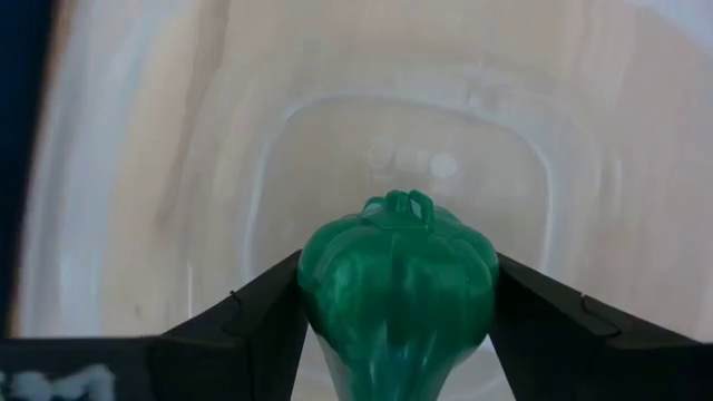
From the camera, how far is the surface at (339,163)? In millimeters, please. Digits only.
125

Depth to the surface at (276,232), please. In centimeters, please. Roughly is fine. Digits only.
13

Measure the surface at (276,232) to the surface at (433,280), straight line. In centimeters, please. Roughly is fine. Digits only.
7

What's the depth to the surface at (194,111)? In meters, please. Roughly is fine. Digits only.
0.13

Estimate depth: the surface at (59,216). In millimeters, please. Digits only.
132

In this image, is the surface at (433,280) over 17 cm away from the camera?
no

